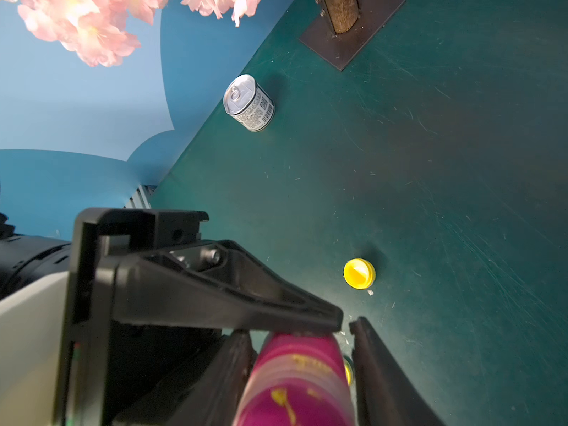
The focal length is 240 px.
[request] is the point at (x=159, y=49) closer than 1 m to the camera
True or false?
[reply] true
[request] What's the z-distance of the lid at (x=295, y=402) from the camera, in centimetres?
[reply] The camera is 7.2 cm from the lid at (x=295, y=402).
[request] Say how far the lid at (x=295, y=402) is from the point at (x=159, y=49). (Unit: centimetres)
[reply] Straight line: 58.3 cm.
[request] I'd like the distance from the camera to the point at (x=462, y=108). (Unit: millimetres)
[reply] Looks like 286 mm.
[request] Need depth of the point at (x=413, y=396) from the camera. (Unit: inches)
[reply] Close to 2.4 in.
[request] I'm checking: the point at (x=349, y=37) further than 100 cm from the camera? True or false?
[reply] false
